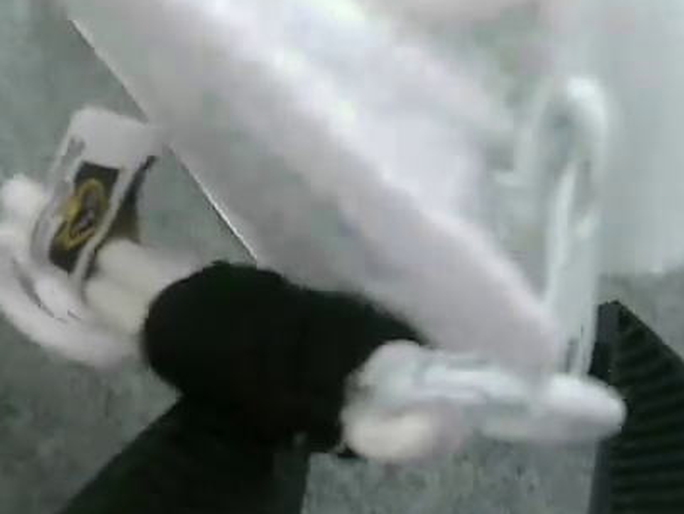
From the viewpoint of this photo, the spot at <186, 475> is 96 mm away.
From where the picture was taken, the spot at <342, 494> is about 232 mm away.
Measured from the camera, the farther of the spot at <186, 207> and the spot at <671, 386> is the spot at <186, 207>.
